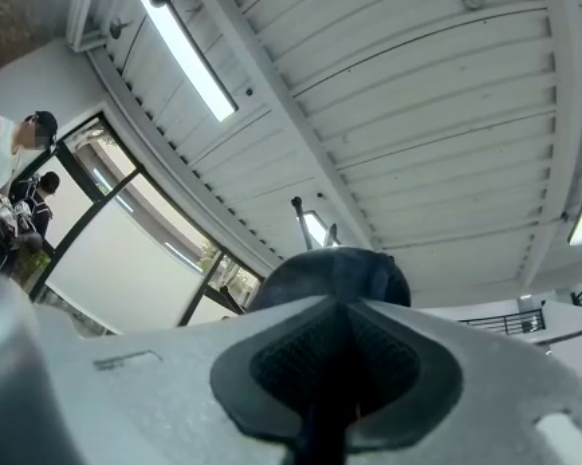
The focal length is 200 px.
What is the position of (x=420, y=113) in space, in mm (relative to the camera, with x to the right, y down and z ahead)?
(834, -791, 1008)

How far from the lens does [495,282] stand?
6.741 feet

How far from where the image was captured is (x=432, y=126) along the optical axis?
103.5 centimetres

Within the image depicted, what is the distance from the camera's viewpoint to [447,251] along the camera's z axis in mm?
1954

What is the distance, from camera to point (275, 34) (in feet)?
3.27

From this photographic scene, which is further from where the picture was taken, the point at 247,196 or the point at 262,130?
the point at 247,196

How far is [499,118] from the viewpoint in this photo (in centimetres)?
73.9

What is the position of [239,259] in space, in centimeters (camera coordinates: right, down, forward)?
(-84.9, 44.4, 345.0)

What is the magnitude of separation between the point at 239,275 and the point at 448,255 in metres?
3.13

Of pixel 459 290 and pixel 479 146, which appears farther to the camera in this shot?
pixel 459 290

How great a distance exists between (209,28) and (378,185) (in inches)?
75.41

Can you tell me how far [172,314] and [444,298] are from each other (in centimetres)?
395.8

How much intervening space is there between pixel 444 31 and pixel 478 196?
1372 millimetres

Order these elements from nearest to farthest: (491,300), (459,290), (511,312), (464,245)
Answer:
(464,245), (491,300), (459,290), (511,312)

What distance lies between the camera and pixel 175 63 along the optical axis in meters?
1.44

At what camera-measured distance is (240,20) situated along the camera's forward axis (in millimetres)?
942

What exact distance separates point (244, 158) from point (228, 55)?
3.255 feet

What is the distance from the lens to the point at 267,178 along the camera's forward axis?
215.3cm

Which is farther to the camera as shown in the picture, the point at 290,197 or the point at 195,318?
the point at 195,318

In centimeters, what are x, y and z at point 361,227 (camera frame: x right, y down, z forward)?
(69.5, -4.2, 194.0)

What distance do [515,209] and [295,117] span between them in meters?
2.17

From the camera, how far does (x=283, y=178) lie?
80.69 inches

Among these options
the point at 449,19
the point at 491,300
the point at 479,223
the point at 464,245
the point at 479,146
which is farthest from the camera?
the point at 491,300
